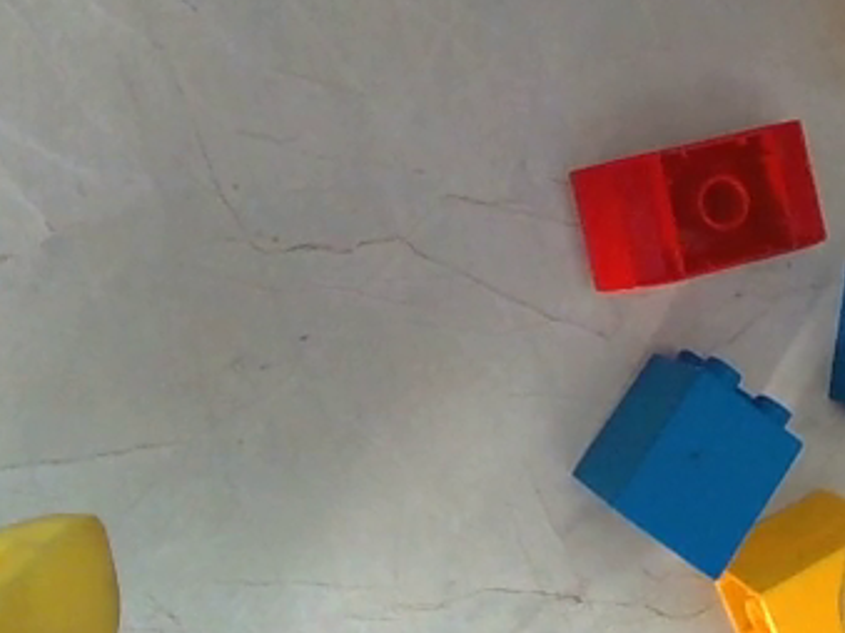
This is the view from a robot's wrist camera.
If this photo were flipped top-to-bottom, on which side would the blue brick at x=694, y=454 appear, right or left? Right
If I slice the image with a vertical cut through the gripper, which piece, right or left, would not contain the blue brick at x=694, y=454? Left
